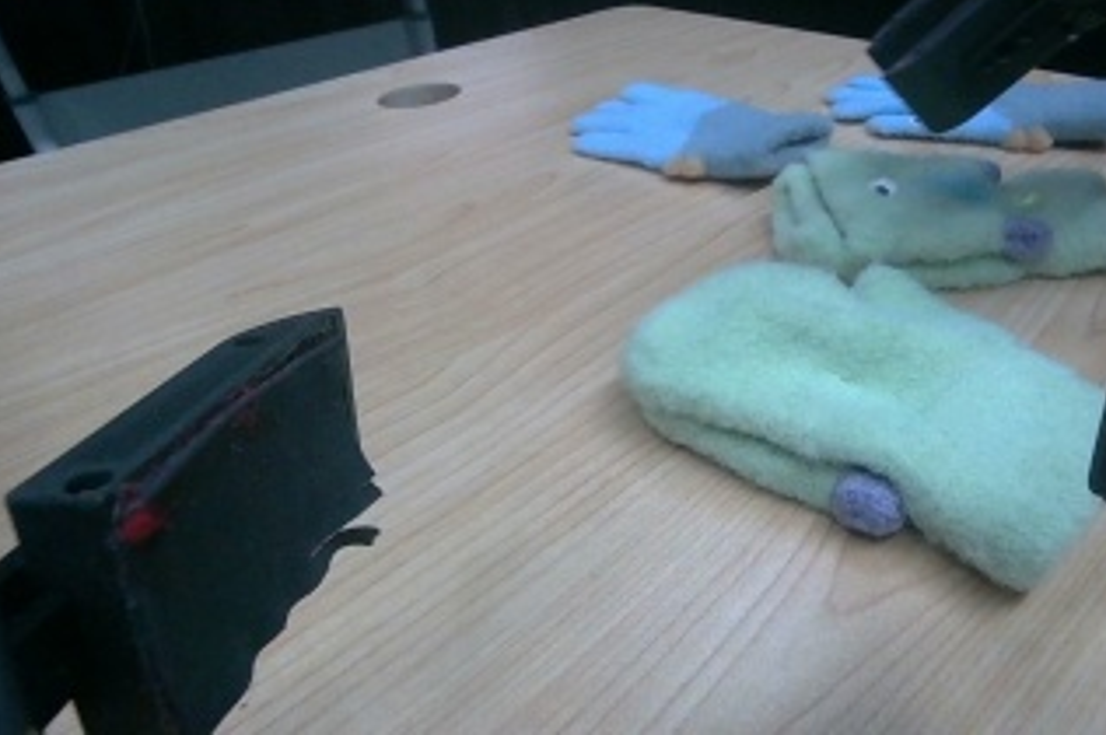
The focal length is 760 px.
### which way should the plain green mitten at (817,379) move sideways to be horizontally centered in the image? one word please.
left

### The gripper's maximum opening is 7 centimetres. Is the plain green mitten narrow enough to go between the fingers? Yes or no?
No

### The plain green mitten stays put while the fuzzy light-blue glove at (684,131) is moved to it. Is that move closer to the camera or farther from the camera?
closer

